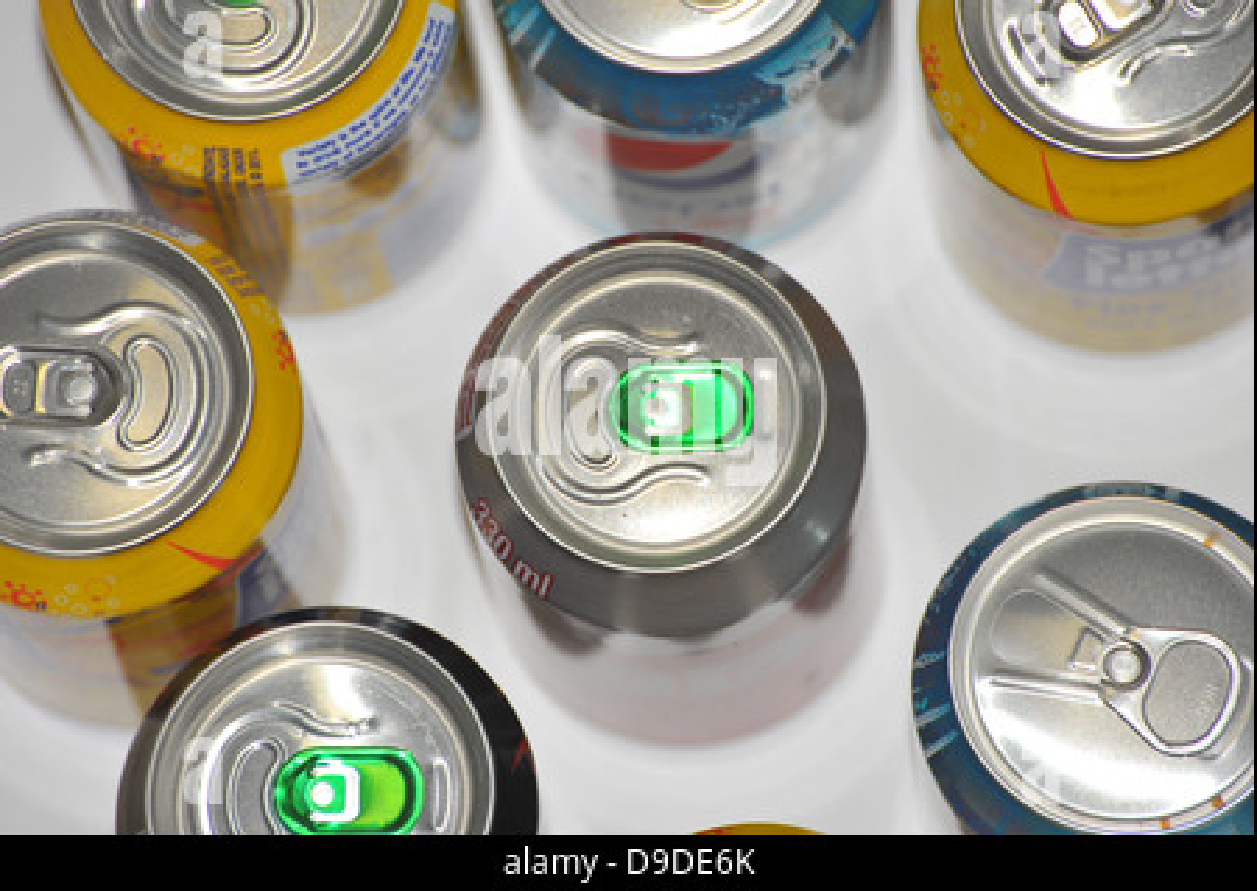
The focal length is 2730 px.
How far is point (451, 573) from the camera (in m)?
0.506
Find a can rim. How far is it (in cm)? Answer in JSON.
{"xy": [716, 565], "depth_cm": 43.7}
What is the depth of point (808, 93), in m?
0.466
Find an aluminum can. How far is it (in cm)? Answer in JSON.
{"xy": [663, 481], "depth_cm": 44.6}
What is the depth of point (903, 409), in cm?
50.6
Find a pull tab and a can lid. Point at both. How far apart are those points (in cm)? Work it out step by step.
Pull tab: at (1118, 666), depth ≈ 44.0 cm
Can lid: at (331, 738), depth ≈ 44.6 cm
Offset in the image plane ≈ 12.8 cm
Depth offset = 44.6 - 44.0 = 0.6 cm
Distance = √(offset in the image plane² + depth offset²) = √(12.8² + 0.6²) = 12.8 cm
